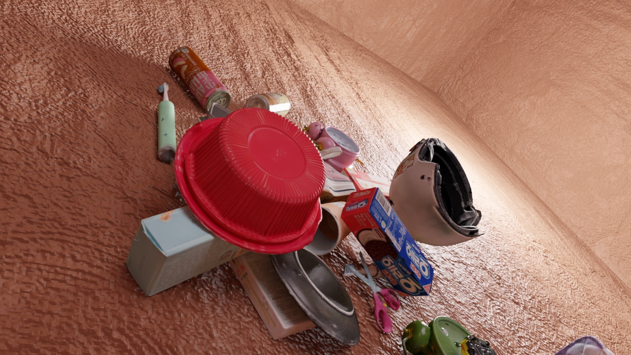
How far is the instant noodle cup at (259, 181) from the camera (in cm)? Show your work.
Opposite edges: (175, 179), (325, 179)
Physical size ≈ 17.1 cm
Size in the image = 325 - 175 = 150 px
Focal length ≈ 450 px
Distance = focal length * physical size / size in the image = 450 * 17.1 / 150 = 51.3 cm
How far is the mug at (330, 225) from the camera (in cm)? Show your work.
Opposite edges: (342, 201), (321, 255)
Physical size ≈ 9.5 cm
Size in the image = sqrt((342 - 321)^2 + (255 - 201)^2) = 58 px
Distance = focal length * physical size / size in the image = 450 * 9.5 / 58 = 73.7 cm
